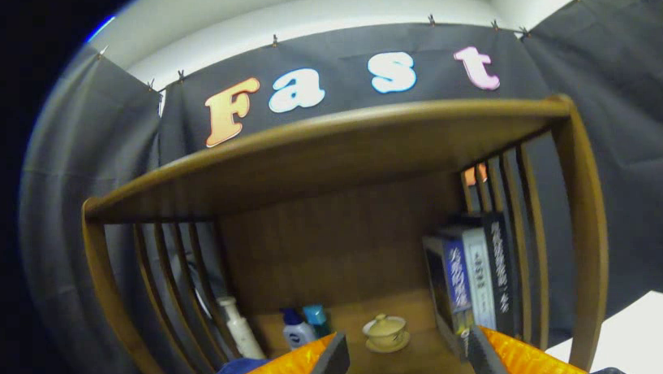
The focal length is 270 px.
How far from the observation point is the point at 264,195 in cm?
42.7

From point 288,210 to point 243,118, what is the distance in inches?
26.76

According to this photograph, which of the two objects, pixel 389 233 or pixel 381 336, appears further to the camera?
pixel 389 233

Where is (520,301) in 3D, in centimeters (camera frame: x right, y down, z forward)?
(26.7, 18.6, 27.8)

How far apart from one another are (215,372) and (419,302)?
1.488ft

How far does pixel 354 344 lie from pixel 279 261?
26.3 cm

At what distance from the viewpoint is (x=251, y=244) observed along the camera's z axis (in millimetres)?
562

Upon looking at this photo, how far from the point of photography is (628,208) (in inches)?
21.62

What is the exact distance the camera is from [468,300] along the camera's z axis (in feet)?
1.013

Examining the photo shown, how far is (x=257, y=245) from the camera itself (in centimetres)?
55.9

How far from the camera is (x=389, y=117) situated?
186mm

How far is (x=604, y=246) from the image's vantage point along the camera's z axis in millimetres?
131

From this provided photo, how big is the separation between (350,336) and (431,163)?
1.454 ft

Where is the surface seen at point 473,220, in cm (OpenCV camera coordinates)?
(20.8, 5.4, 35.0)

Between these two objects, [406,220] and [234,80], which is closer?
[406,220]

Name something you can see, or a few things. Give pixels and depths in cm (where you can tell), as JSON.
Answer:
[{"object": "wooden shelf", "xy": [331, 149], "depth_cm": 23.8}, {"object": "saucer", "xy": [389, 348], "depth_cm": 39.9}, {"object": "white bottle", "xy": [239, 327], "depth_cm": 44.3}, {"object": "white table", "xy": [656, 335]}]

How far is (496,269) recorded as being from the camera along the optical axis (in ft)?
1.015

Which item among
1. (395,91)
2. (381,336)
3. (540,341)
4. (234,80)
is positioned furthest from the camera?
(234,80)
